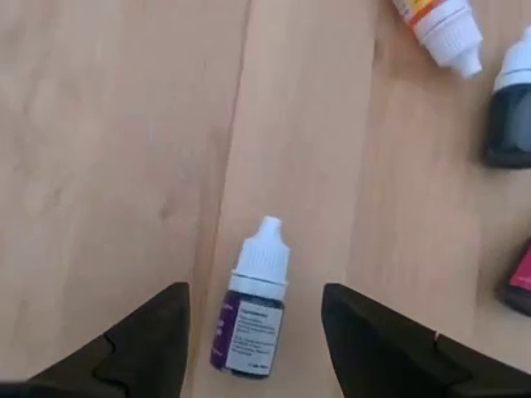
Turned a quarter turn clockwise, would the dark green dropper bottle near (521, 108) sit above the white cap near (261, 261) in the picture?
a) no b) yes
a) no
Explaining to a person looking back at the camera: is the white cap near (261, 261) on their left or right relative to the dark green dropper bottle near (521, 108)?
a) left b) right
b) right
